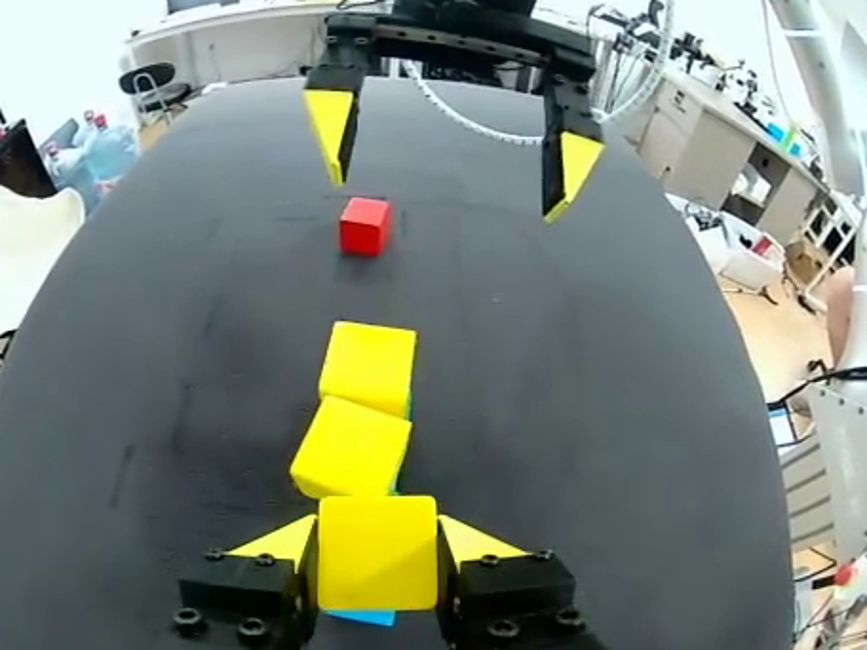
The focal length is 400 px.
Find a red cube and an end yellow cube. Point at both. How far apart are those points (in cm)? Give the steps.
Red cube: pixel (367, 217), depth ≈ 27.3 cm
End yellow cube: pixel (367, 362), depth ≈ 14.4 cm
Difference in the image plane ≈ 10.6 cm
Depth difference = 27.3 − 14.4 = 12.9 cm
Total distance = √(difference in the image plane² + depth difference²) = √(10.6² + 12.9²) = 16.7 cm
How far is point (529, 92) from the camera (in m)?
2.036
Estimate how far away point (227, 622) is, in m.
0.064
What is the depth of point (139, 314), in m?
0.266
